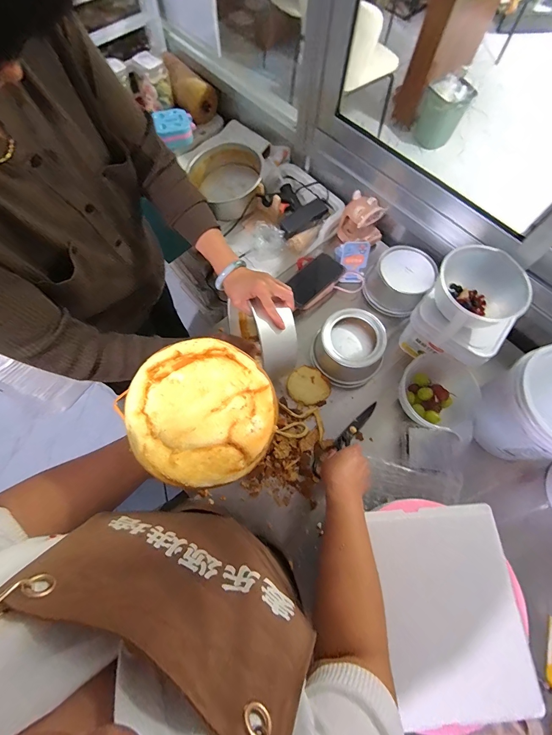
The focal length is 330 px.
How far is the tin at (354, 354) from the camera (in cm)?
71.4
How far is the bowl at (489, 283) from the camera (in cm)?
61.5
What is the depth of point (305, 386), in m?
0.717
